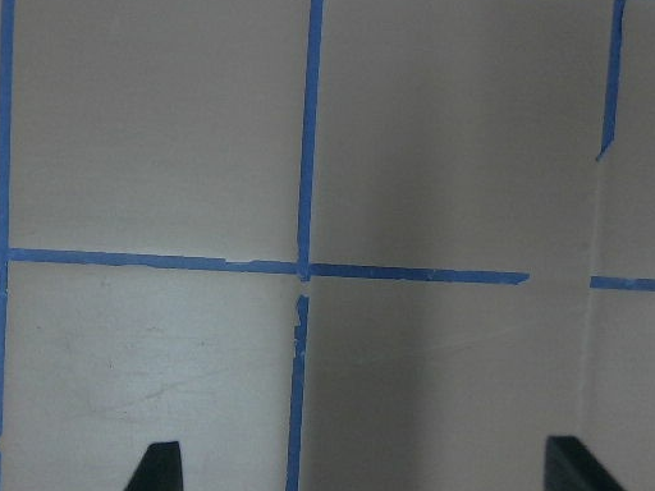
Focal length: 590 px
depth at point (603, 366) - 50.5 cm
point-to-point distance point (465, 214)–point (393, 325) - 10.9 cm
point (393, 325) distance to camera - 49.3 cm
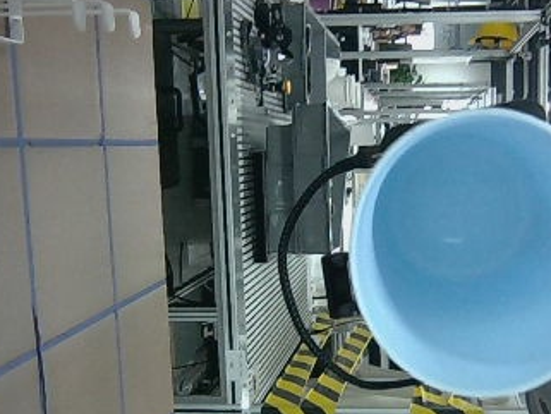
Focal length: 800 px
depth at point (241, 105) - 203.7 cm
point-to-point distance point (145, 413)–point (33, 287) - 42.4 cm
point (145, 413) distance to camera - 129.4 cm
